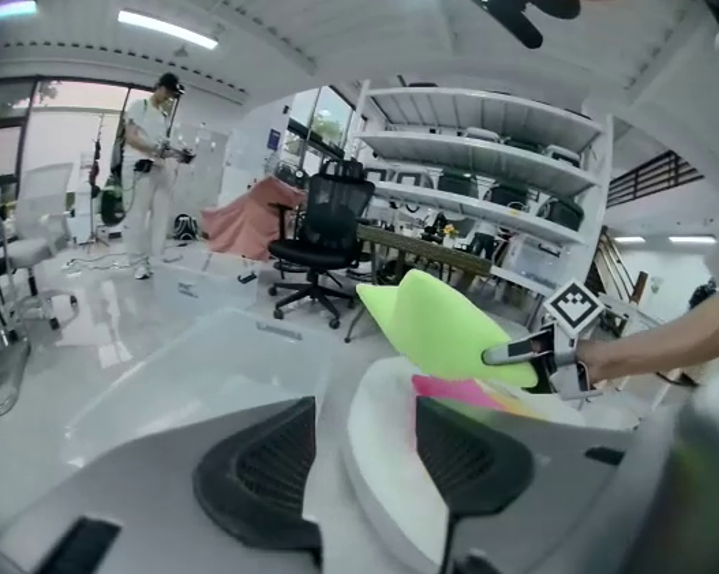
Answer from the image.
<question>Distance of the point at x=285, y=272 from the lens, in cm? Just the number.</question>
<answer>226.1</answer>
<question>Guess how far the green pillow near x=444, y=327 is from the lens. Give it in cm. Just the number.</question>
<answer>30.4</answer>
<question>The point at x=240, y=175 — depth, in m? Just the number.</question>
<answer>3.506</answer>
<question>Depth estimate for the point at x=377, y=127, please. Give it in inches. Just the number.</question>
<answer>211.2</answer>
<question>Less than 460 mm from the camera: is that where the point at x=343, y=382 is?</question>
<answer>no</answer>
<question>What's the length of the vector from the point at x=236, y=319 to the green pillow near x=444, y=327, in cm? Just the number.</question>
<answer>69.4</answer>
